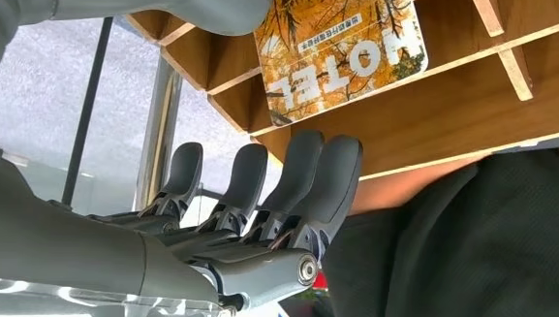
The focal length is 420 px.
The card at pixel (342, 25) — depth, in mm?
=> Maybe 126 millimetres.
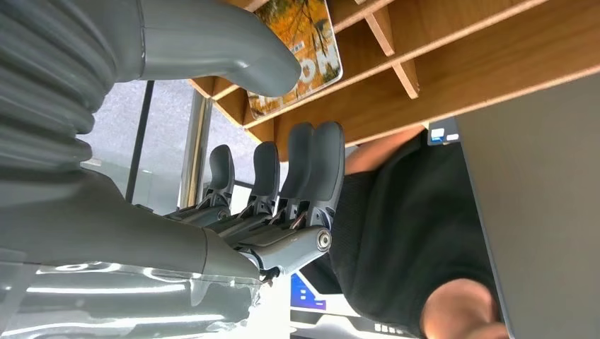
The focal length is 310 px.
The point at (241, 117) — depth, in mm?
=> Maybe 194 millimetres.
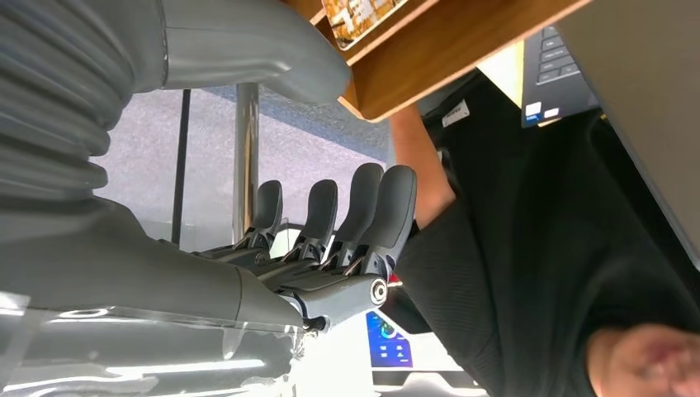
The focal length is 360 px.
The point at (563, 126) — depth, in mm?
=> Maybe 510 millimetres.
